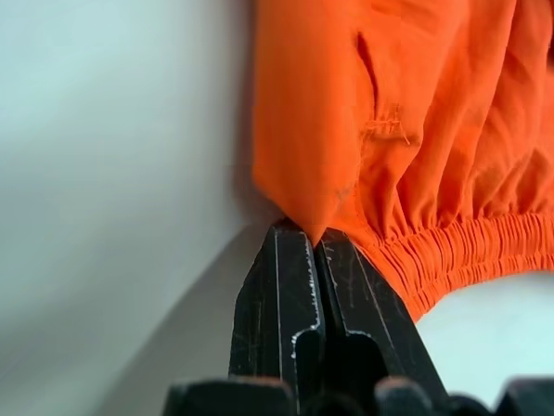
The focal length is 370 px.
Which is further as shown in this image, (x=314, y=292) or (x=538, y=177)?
(x=538, y=177)

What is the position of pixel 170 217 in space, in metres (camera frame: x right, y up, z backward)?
(-0.026, -0.002, -0.091)

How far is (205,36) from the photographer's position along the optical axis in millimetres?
91

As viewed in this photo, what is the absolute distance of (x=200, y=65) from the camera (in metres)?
0.091

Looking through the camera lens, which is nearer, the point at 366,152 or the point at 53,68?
the point at 53,68

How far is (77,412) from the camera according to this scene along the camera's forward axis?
0.085 metres

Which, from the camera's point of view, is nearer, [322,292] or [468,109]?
[322,292]

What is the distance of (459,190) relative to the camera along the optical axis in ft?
0.389

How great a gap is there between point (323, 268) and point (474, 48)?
94mm

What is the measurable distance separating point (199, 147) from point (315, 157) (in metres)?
0.031

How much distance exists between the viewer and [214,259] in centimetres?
9.9

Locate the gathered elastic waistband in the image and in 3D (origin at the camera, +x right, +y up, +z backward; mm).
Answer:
(467, 252), at (65, -15, -123)

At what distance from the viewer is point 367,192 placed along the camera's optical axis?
10.5cm

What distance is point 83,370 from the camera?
8.5cm

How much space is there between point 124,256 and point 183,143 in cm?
3.1

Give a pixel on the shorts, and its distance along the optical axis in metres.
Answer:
(402,108), 0.101 metres

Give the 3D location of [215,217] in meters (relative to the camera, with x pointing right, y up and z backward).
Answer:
(-0.016, -0.003, -0.098)

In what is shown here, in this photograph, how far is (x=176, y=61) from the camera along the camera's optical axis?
8.8cm

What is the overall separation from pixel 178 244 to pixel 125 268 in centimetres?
1.4
